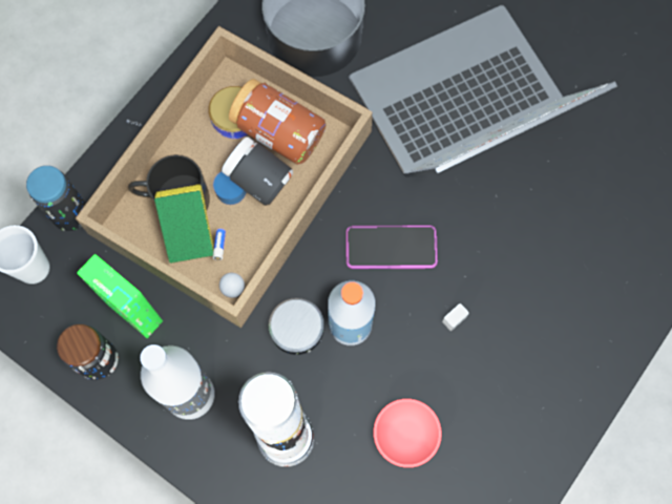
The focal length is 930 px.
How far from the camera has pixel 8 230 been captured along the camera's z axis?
142.7 centimetres

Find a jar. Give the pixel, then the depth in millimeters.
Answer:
(87, 352), 1349 millimeters

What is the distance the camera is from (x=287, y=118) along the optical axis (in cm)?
145.8

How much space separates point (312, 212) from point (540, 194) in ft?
1.251

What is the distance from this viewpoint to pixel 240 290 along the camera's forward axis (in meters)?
1.467

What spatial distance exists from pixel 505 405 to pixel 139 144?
711 mm

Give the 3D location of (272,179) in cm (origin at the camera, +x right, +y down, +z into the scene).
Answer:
(-9.9, -11.4, 145.7)

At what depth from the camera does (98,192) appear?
4.817 feet

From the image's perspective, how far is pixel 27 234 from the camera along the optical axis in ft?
4.709

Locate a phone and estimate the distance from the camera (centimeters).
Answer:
(391, 247), 151.0 centimeters

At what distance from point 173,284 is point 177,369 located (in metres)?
0.273

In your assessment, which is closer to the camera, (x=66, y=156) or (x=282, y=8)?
(x=282, y=8)

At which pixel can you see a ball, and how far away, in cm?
(231, 285), 145.7 cm

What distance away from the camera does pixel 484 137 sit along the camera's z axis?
150.6 centimetres

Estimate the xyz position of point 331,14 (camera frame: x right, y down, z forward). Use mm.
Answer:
(-8, -420, 1644)

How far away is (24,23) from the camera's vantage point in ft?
7.730

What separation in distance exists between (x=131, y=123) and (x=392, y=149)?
444 mm

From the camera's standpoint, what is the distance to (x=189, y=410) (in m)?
1.358

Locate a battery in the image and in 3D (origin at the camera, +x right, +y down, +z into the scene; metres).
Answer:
(218,244), at (-0.182, -0.012, 1.447)

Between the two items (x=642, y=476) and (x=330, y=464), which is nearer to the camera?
(x=330, y=464)
